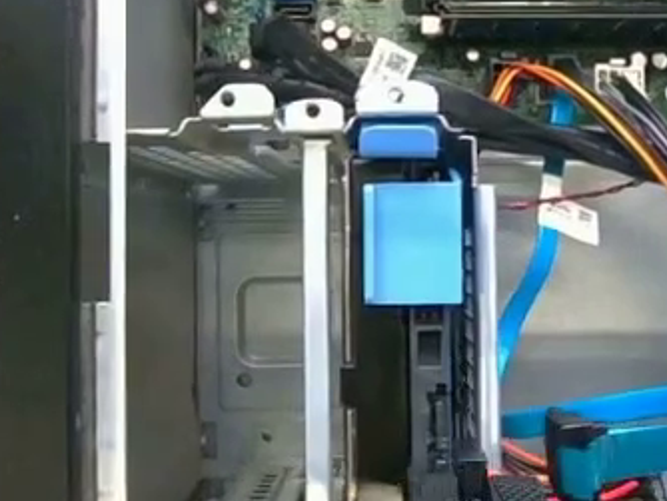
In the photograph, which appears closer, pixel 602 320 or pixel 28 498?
pixel 28 498

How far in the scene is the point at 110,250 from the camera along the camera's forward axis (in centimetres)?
16.5

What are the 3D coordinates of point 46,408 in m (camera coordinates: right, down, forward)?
(-0.054, 0.030, 0.159)

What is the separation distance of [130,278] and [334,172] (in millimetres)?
94

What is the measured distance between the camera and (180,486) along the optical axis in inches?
11.16

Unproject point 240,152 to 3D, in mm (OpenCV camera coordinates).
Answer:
(-24, -26, 216)

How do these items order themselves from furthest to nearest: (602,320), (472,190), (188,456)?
(602,320)
(188,456)
(472,190)

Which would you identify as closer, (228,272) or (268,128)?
(268,128)

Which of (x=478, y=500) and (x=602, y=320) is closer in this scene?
(x=478, y=500)

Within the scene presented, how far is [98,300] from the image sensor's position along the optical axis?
164 millimetres

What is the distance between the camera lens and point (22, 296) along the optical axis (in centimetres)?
15.9

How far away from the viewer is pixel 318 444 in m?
0.175

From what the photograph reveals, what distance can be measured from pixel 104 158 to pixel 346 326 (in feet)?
0.202

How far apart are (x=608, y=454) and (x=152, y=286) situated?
155 mm

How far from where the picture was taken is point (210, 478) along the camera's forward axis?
32.7cm

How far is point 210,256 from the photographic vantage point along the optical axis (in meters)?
0.329

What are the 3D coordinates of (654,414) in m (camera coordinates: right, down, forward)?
(0.078, 0.040, 0.187)

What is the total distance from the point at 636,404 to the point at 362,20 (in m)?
0.186

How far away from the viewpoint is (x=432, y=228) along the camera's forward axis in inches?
6.67

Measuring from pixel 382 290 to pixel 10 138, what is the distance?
0.079 m

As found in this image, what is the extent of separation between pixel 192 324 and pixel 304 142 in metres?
0.165

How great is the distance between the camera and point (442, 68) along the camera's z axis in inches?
11.99

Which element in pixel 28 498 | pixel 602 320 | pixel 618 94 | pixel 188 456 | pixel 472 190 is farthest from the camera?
pixel 602 320
